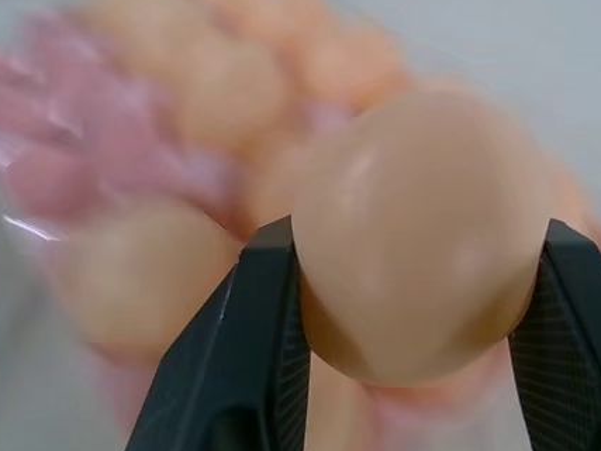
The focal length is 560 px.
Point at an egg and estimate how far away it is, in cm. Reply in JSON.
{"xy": [422, 205], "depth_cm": 7.2}
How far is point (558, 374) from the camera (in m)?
0.068
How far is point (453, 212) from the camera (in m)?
0.072
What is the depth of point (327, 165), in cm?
7.9
